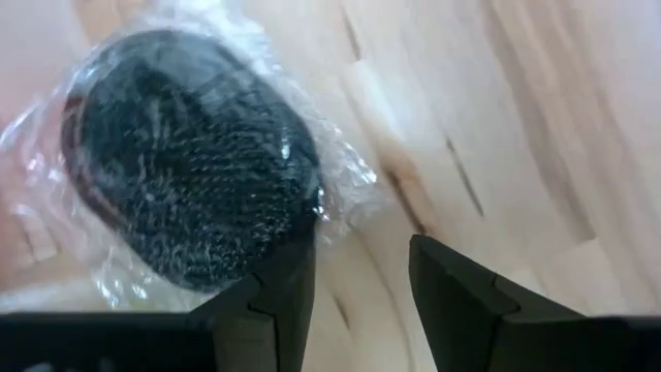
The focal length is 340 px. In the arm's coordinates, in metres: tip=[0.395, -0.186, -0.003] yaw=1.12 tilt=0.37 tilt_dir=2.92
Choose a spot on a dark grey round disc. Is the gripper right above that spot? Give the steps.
Dark grey round disc: at (191, 155)
Going straight down, the gripper lands at: (362, 241)
Error right in the image ~ -0.058 m
Error up in the image ~ 0.030 m
Image right, in the arm's axes = (cos(yaw), sin(yaw)) = (cos(1.12), sin(1.12)) = (0.436, 0.900)
Image up, in the arm's axes = (-sin(yaw), cos(yaw)) = (-0.900, 0.436)
Move = error right * image right + error up * image up = -0.058 * (0.436, 0.900) + 0.030 * (-0.900, 0.436) = (-0.052, -0.039) m
Goal = tip + move = (0.395, -0.186) + (-0.052, -0.039) = (0.343, -0.225) m
Distance to move = sqrt((-0.052)**2 + (-0.039)**2) = 0.065 m
Lined up (within 0.02 m)? 0.065 >= 0.02, so no
